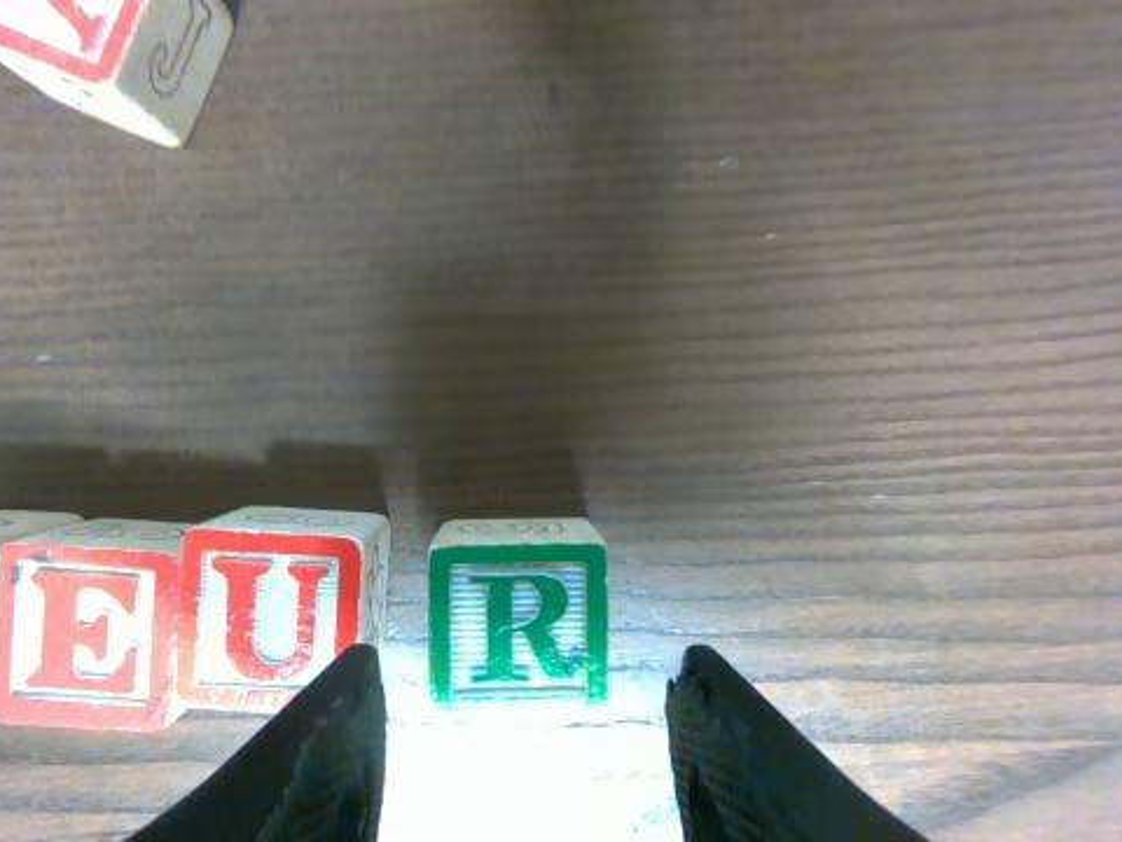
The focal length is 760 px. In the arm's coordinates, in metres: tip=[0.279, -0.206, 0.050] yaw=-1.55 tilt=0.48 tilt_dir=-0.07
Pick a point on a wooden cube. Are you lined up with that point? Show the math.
Wooden cube: pixel (122, 57)
Where the gripper would land: (505, 630)
Offset right in the image ~ -0.063 m
Offset up in the image ~ 0.093 m
Image right, in the arm's axes = (cos(yaw), sin(yaw)) = (cos(-1.55), sin(-1.55)) = (0.021, -1.000)
Image up, in the arm's axes = (-sin(yaw), cos(yaw)) = (1.000, 0.021)
Move = offset right * image right + offset up * image up = -0.063 * (0.021, -1.000) + 0.093 * (1.000, 0.021) = (0.092, 0.065) m
New position = tip + move = (0.279, -0.206) + (0.092, 0.065) = (0.371, -0.141) m
Distance to move = sqrt(0.092**2 + 0.065**2) = 0.113 m
Lined up (within 0.02 m)? 0.113 >= 0.02, so no
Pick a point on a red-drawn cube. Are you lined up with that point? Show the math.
Red-drawn cube: pixel (89, 574)
Where the gripper would land: (505, 630)
Offset right in the image ~ -0.068 m
Offset up in the image ~ 0.008 m
Image right, in the arm's axes = (cos(yaw), sin(yaw)) = (cos(-1.55), sin(-1.55)) = (0.021, -1.000)
Image up, in the arm's axes = (-sin(yaw), cos(yaw)) = (1.000, 0.021)
Move = offset right * image right + offset up * image up = -0.068 * (0.021, -1.000) + 0.008 * (1.000, 0.021) = (0.007, 0.068) m
New position = tip + move = (0.279, -0.206) + (0.007, 0.068) = (0.286, -0.138) m
Distance to move = sqrt(0.007**2 + 0.068**2) = 0.068 m
Lined up (within 0.02 m)? 0.068 >= 0.02, so no
